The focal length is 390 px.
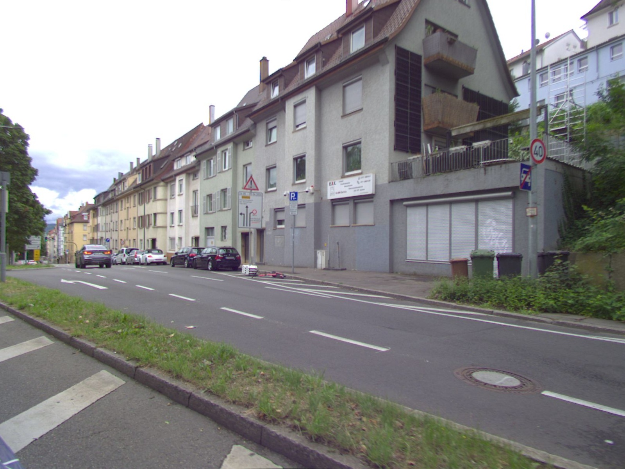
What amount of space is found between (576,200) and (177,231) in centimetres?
3374

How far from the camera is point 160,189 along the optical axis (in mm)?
42804

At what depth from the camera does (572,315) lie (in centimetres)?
803

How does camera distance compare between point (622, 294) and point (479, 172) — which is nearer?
point (622, 294)

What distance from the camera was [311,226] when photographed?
2088 centimetres

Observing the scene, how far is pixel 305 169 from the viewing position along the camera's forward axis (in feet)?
69.9

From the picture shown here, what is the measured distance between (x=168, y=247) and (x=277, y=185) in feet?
75.7

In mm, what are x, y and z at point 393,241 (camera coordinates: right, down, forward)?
(3475, 291, 17149)

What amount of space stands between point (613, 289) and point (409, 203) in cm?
874

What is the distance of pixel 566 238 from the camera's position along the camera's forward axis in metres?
13.0

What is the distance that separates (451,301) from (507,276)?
4.54ft

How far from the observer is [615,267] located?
319 inches

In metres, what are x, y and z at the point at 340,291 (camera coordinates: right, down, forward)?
(0.89, 1.83, 12.99)

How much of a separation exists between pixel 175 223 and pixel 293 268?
71.0ft

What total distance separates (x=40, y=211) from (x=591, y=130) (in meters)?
41.9

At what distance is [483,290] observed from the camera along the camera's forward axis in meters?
9.48

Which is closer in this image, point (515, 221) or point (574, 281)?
point (574, 281)

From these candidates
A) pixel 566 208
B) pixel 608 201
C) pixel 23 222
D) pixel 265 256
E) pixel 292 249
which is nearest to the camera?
pixel 566 208

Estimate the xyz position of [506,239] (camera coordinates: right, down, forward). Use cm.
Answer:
(639, 16, 1334)

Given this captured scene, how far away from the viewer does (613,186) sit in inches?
555

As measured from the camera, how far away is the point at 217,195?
3078 centimetres

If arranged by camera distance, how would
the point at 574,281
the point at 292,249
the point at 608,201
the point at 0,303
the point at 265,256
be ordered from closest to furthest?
the point at 574,281 < the point at 0,303 < the point at 608,201 < the point at 292,249 < the point at 265,256

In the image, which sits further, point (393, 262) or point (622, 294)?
point (393, 262)
